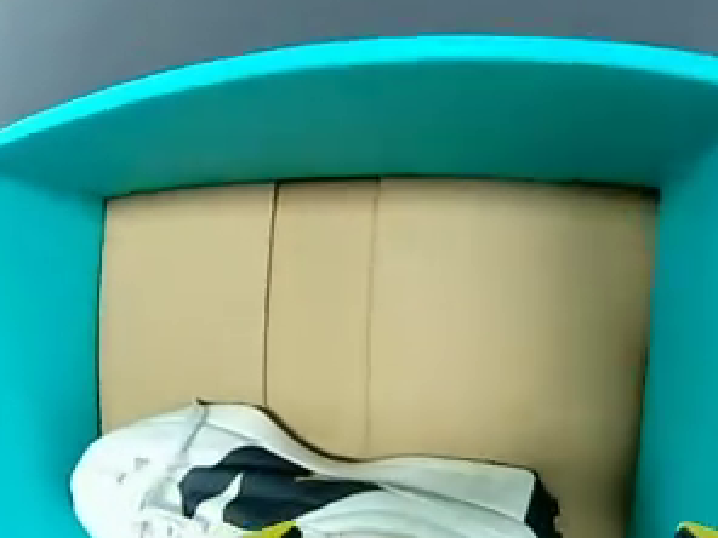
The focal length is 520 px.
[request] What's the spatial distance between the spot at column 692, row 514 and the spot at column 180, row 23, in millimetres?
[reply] around 433 mm
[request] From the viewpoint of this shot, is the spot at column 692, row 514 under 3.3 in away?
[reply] no
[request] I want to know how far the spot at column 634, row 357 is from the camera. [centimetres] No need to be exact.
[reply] around 22 cm
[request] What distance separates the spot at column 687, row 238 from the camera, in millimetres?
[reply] around 177 mm
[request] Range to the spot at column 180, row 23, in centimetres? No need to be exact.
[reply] around 35 cm
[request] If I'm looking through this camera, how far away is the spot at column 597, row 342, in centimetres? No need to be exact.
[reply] around 23 cm
